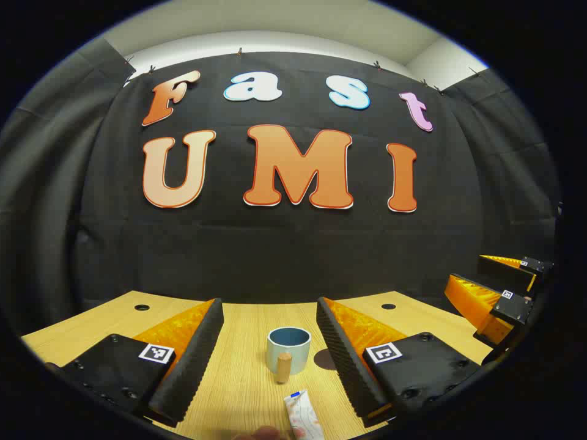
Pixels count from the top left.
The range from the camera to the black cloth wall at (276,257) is 69cm.
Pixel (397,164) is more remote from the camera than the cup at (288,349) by 49cm.
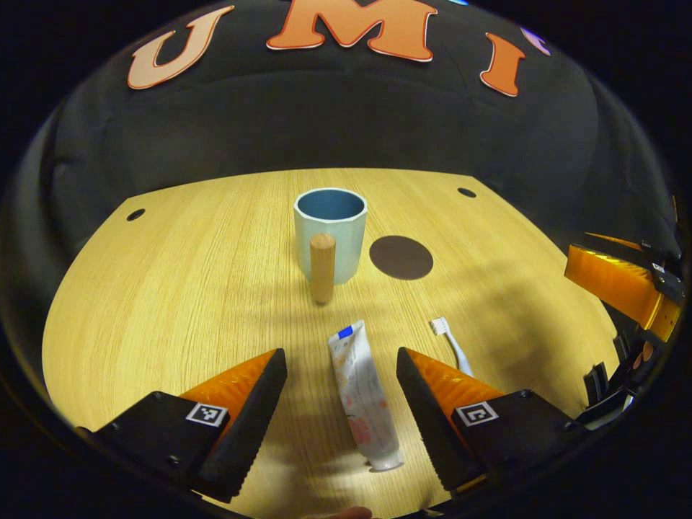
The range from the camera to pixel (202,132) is 41cm.
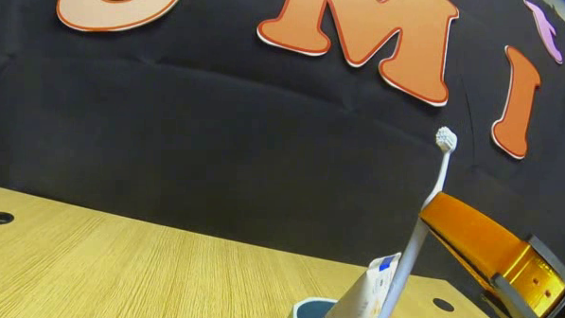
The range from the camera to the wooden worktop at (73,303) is 24cm.
